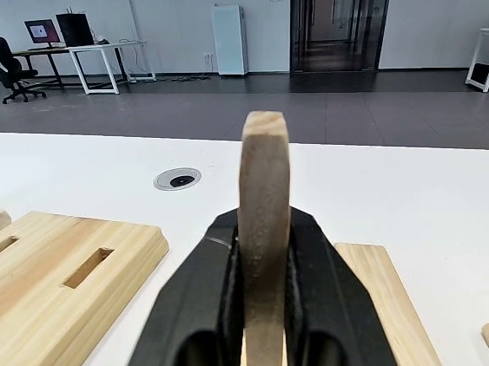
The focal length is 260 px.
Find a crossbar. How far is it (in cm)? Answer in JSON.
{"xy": [264, 156], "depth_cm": 6.3}
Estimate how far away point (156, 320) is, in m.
0.054
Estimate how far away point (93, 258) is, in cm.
18.7
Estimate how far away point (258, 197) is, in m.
0.065
